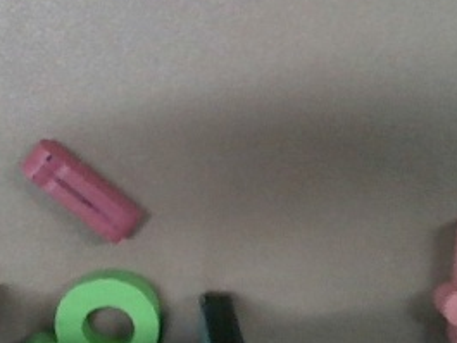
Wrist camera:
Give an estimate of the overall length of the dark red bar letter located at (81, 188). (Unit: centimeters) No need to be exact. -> 3 centimeters
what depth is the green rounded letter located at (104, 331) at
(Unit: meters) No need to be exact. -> 0.16 meters
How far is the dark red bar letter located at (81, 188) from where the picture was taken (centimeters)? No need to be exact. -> 15 centimeters
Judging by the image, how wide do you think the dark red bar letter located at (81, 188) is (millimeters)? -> 11 millimeters
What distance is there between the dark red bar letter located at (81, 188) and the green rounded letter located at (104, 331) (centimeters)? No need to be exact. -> 4 centimeters
